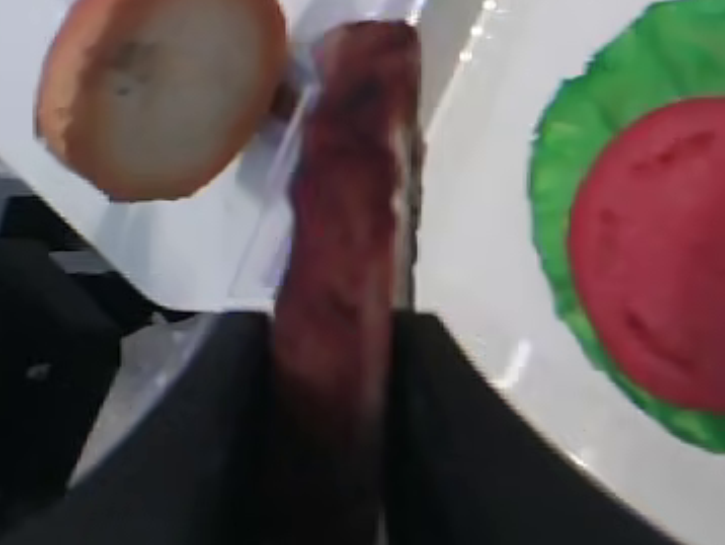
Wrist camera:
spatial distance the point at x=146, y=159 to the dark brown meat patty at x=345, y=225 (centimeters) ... 24.6
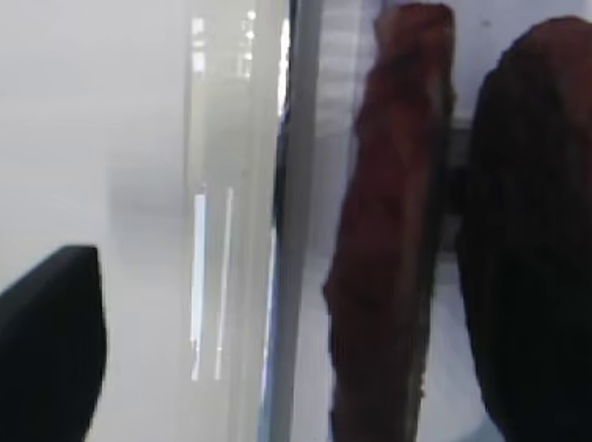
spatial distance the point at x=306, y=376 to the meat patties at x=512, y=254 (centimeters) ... 11.1
